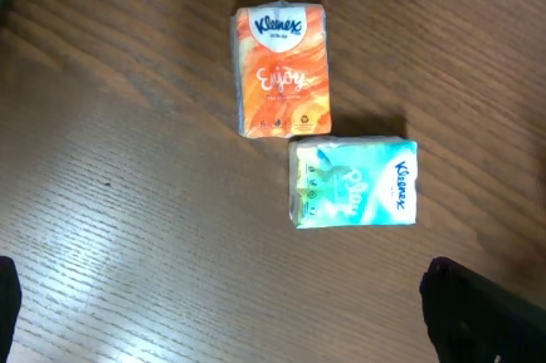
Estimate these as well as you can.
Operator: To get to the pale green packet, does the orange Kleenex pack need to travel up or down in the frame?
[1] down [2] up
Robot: 1
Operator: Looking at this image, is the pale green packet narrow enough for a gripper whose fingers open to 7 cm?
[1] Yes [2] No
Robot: 1
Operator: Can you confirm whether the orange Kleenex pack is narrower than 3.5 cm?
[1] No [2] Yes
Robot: 1
